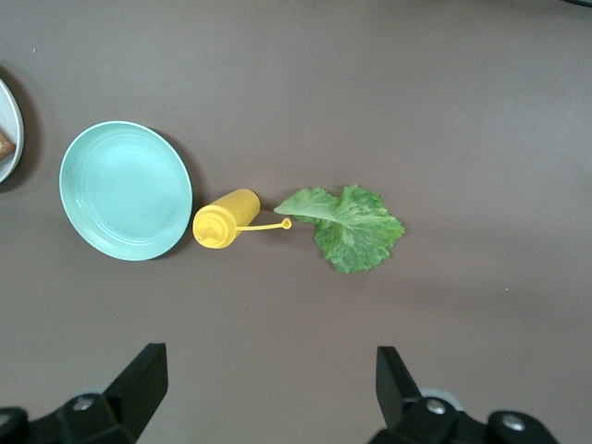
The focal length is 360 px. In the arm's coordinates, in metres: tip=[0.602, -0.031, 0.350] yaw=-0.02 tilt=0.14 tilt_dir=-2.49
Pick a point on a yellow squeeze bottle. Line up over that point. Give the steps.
Yellow squeeze bottle: at (223, 219)
Where the gripper would land: (314, 220)
Gap right in the image ≈ -0.086 m
Gap up in the image ≈ 0.021 m
Image right, in the arm's axes = (cos(yaw), sin(yaw)) = (cos(-0.02), sin(-0.02)) = (1.000, -0.020)
Image up, in the arm's axes = (-sin(yaw), cos(yaw)) = (0.020, 1.000)
Move = gap right × image right + gap up × image up = -0.086 × (1.000, -0.020) + 0.021 × (0.020, 1.000) = (-0.086, 0.023) m
Goal = tip + move = (0.602, -0.031) + (-0.086, 0.023) = (0.516, -0.008) m
Length of the move = √((-0.086)² + 0.023²) = 0.089 m
Lined up before moving (within 0.02 m)? 0.089 ≥ 0.02, so no
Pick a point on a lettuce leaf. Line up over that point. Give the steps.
Lettuce leaf: at (356, 231)
Where the gripper would land: (314, 220)
Gap right in the image ≈ 0.055 m
Gap up in the image ≈ -0.019 m
Image right, in the arm's axes = (cos(yaw), sin(yaw)) = (cos(-0.02), sin(-0.02)) = (1.000, -0.020)
Image up, in the arm's axes = (-sin(yaw), cos(yaw)) = (0.020, 1.000)
Move = gap right × image right + gap up × image up = 0.055 × (1.000, -0.020) + (-0.019) × (0.020, 1.000) = (0.055, -0.020) m
Goal = tip + move = (0.602, -0.031) + (0.055, -0.020) = (0.657, -0.051) m
Length of the move = √(0.055² + (-0.020)²) = 0.059 m
Lined up before moving (within 0.02 m)? 0.059 ≥ 0.02, so no
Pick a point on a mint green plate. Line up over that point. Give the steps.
Mint green plate: at (124, 179)
Where the gripper would land: (314, 220)
Gap right in the image ≈ -0.279 m
Gap up in the image ≈ 0.050 m
Image right, in the arm's axes = (cos(yaw), sin(yaw)) = (cos(-0.02), sin(-0.02)) = (1.000, -0.020)
Image up, in the arm's axes = (-sin(yaw), cos(yaw)) = (0.020, 1.000)
Move = gap right × image right + gap up × image up = -0.279 × (1.000, -0.020) + 0.050 × (0.020, 1.000) = (-0.278, 0.056) m
Goal = tip + move = (0.602, -0.031) + (-0.278, 0.056) = (0.324, 0.025) m
Length of the move = √((-0.278)² + 0.056²) = 0.284 m
Lined up before moving (within 0.02 m)? 0.284 ≥ 0.02, so no
